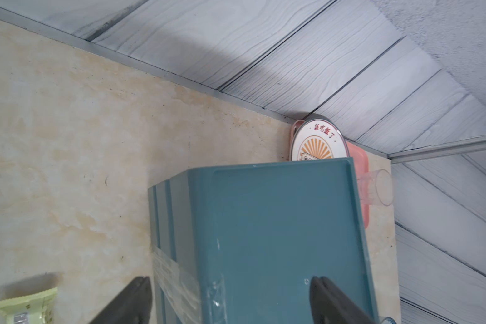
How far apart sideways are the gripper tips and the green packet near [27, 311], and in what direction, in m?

0.228m left.

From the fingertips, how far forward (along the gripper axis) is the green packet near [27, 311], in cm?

8.1cm.

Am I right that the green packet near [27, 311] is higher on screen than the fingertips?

No.

